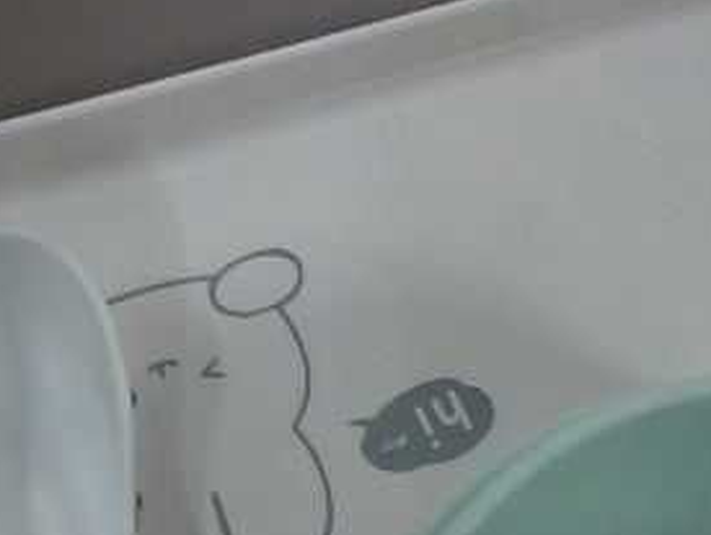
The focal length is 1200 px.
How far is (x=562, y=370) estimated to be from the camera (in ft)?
0.819

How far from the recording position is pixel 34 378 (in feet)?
0.718

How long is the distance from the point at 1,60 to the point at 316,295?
0.079m

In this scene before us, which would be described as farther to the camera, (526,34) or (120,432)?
(526,34)

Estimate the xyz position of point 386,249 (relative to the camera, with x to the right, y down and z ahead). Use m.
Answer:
(0.006, -0.004, 0.248)

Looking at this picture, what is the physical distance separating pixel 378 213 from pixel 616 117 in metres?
0.058

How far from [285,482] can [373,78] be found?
0.086 meters

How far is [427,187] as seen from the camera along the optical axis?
252 millimetres

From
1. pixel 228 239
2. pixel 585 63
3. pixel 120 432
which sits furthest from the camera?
pixel 585 63

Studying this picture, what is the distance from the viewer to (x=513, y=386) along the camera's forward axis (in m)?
0.247

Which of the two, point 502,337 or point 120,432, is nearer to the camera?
point 120,432

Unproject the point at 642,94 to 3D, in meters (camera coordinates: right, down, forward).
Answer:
(0.063, -0.038, 0.265)

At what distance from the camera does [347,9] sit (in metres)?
0.258

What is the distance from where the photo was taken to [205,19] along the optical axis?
0.252m

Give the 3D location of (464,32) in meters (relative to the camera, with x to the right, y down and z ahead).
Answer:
(0.023, -0.050, 0.256)

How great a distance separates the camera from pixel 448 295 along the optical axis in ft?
0.814

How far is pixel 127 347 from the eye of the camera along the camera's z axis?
0.768ft

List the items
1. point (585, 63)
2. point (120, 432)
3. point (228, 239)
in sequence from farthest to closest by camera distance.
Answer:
point (585, 63) > point (228, 239) > point (120, 432)

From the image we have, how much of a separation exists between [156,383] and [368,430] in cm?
4.3

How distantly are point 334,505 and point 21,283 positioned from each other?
0.074m

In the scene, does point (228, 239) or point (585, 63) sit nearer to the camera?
point (228, 239)

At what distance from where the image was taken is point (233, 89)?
24.3 cm

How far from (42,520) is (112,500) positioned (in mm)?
13
